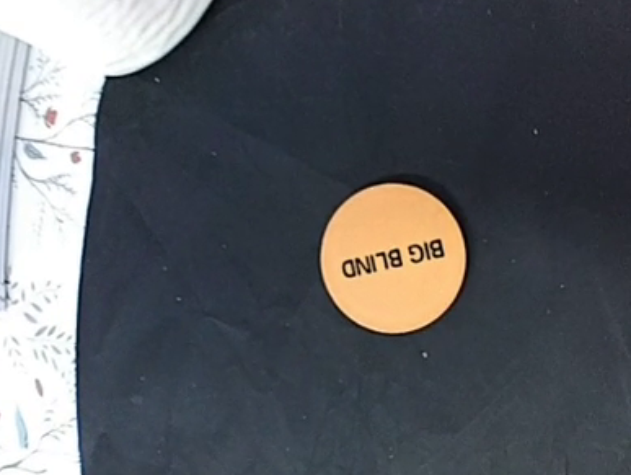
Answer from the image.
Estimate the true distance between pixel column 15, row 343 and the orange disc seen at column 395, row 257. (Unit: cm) 20.6 cm
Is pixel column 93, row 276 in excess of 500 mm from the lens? No
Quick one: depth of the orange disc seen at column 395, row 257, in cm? 17.9 cm
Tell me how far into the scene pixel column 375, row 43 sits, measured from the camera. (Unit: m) 0.186 m
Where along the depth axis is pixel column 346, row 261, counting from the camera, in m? 0.186 m
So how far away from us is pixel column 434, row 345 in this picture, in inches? 6.9 in
